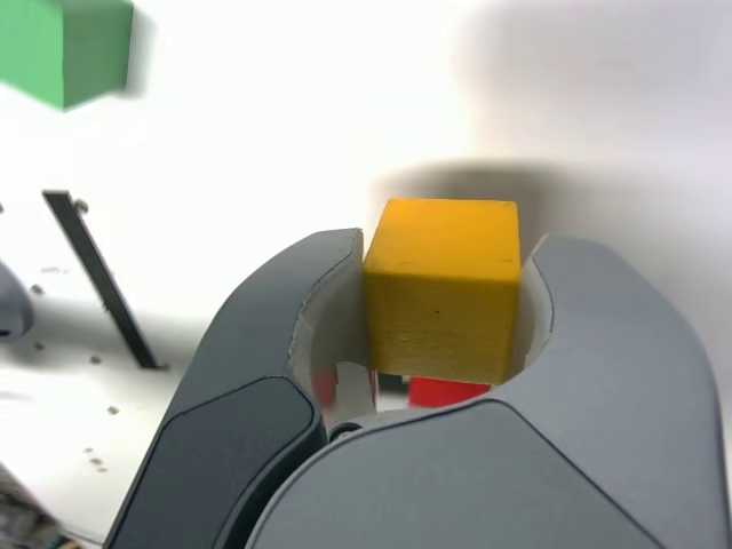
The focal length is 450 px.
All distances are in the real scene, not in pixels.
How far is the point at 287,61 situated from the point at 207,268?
0.433 feet

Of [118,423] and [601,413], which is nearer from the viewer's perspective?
[601,413]

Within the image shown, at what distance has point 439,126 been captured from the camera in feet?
0.618

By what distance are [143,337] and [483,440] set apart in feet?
1.038

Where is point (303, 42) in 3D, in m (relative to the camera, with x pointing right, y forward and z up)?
(-0.024, 0.181, 0.095)

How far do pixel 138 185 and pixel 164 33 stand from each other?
84mm

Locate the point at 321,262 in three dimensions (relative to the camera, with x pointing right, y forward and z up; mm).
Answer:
(-9, 103, 3)

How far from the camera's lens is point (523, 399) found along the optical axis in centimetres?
6.2

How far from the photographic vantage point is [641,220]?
0.193 meters

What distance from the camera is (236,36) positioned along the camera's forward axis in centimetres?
18.5

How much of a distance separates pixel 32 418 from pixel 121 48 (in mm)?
409

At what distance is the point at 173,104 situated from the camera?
210mm

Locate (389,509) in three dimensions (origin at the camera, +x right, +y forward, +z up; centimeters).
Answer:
(0.3, 5.2, -2.7)

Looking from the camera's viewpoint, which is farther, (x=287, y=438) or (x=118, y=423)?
(x=118, y=423)

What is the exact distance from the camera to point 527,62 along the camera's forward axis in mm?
167

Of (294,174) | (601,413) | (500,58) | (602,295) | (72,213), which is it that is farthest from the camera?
(72,213)

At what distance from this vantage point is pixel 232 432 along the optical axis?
67mm

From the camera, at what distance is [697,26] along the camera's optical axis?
0.150 metres

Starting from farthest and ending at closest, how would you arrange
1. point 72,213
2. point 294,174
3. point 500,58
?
1. point 72,213
2. point 294,174
3. point 500,58

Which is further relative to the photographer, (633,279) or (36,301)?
(36,301)

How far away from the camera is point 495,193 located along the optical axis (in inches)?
7.89

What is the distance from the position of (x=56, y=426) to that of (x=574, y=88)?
0.517m
